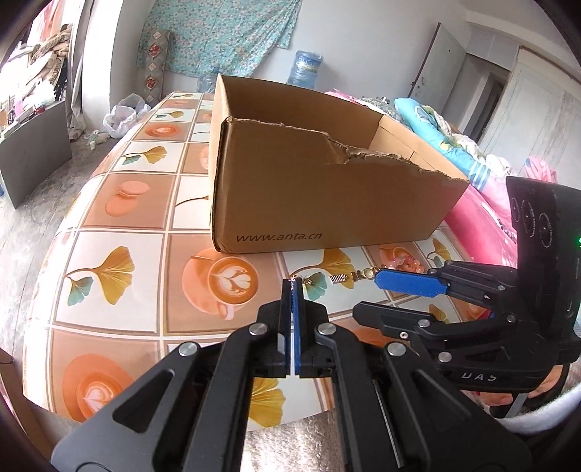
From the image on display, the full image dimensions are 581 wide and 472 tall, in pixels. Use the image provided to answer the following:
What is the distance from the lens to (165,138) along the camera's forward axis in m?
0.29

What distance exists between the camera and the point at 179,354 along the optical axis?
0.06 m

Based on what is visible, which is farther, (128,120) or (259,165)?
(128,120)

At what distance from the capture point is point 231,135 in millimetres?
107

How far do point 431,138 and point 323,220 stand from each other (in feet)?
2.57

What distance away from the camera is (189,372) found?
54 mm

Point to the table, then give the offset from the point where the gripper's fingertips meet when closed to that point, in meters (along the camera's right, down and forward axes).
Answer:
[120, 261], offset (-0.139, -0.010, 0.009)

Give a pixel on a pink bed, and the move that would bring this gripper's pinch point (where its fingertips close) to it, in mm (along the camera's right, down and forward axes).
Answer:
(483,214), offset (459, -75, 259)

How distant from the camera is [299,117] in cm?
32.2

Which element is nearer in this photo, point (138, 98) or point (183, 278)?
point (183, 278)

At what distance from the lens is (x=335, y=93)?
865 millimetres

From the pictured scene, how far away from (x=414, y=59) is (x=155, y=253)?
2881mm

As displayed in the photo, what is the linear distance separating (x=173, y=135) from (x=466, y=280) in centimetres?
41.7

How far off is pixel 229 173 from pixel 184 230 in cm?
9.2

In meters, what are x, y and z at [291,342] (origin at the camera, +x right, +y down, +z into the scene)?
(0.000, 0.044, 0.081)

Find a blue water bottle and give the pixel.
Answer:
(305, 67)

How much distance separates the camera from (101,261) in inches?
5.19

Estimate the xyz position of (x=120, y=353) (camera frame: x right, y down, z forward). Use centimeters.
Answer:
(-11.1, 7.9, 9.6)

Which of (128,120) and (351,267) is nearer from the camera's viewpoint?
(351,267)

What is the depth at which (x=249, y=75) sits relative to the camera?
161.8cm
